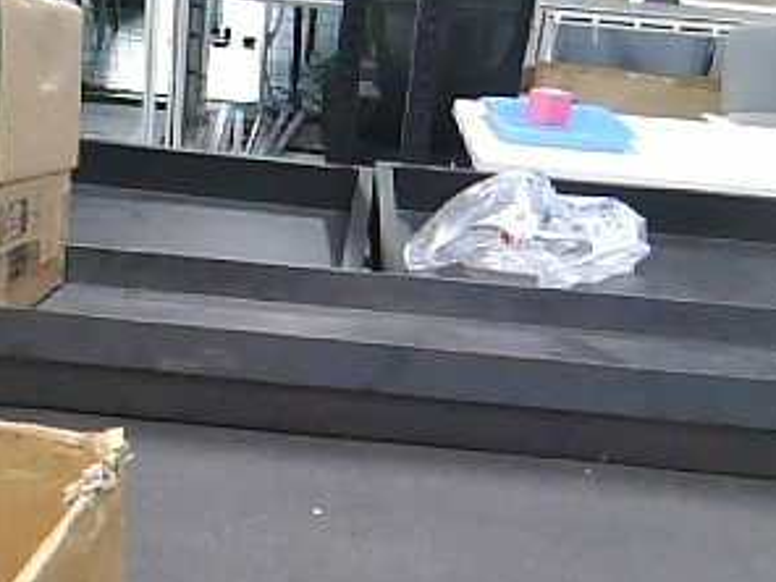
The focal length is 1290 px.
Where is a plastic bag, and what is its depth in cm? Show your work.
Location: (507, 224)
Endpoints: (435, 217), (646, 240)
Apparent span = sqrt((646 - 435)^2 + (240 - 217)^2) = 212 px
Real span ≈ 26.8 cm
Distance from the camera = focal length * real span / apparent span = 1290 * 26.8 / 212 = 163.1 cm
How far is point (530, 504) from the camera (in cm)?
87.0
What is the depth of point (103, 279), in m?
1.169
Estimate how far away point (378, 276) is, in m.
1.171
